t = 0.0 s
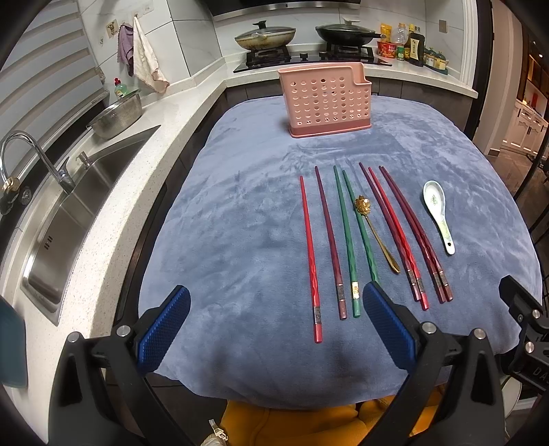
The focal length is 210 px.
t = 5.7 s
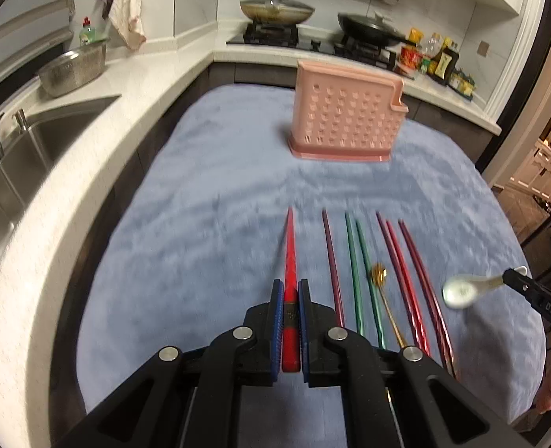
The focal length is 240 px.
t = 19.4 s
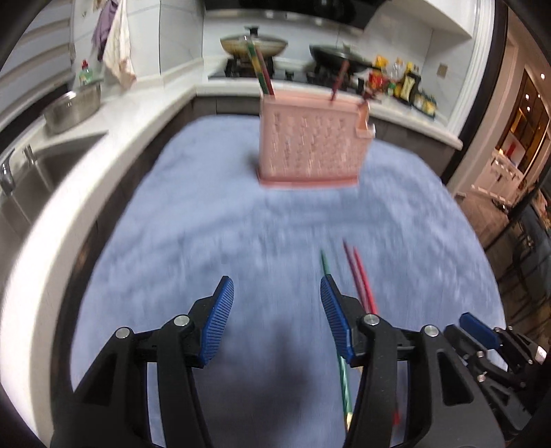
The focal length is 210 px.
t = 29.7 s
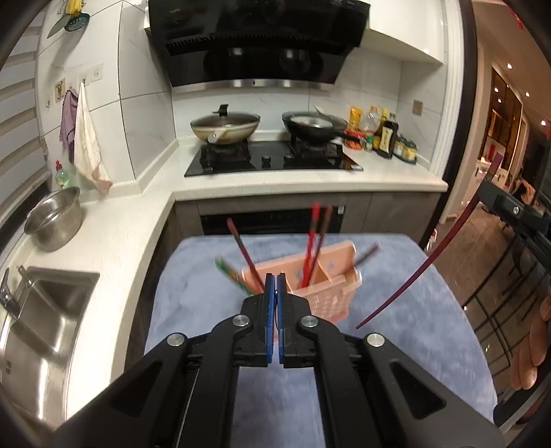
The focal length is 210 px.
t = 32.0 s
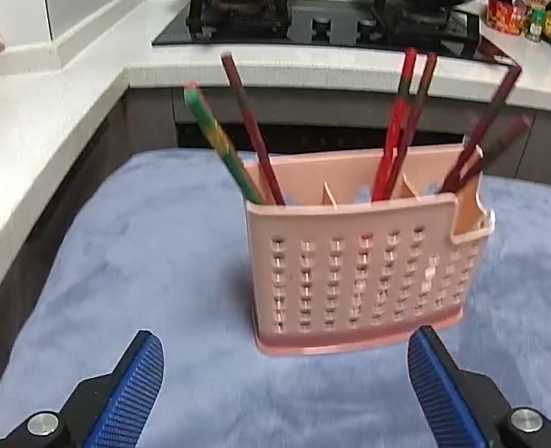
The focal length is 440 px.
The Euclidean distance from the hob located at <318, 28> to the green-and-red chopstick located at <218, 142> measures 686 millimetres.
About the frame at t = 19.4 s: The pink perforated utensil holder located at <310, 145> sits 293 millimetres from the camera.
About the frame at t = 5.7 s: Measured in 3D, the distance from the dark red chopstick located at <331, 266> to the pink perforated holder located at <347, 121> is 219 millimetres.
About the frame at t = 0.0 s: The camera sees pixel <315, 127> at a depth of 398 millimetres.
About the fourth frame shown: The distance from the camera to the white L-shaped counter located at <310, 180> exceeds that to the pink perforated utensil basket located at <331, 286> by 489 millimetres.
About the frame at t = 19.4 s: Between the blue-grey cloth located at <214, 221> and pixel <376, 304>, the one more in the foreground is pixel <376, 304>.
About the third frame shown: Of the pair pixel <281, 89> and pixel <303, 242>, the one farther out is pixel <281, 89>.
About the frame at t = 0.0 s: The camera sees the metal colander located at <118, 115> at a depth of 551 millimetres.
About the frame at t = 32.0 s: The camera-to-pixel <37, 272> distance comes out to 462 millimetres.
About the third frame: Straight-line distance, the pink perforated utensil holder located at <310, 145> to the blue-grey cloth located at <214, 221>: 175 millimetres.
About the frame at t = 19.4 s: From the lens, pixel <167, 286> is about 207 millimetres away.
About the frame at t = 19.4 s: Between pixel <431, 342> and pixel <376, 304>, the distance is 186 millimetres.
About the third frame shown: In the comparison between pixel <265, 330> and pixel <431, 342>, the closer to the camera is pixel <431, 342>.
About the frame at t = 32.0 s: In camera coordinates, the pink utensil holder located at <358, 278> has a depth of 304 millimetres.
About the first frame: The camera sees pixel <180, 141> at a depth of 445 millimetres.
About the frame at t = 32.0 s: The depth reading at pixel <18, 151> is 494 millimetres.
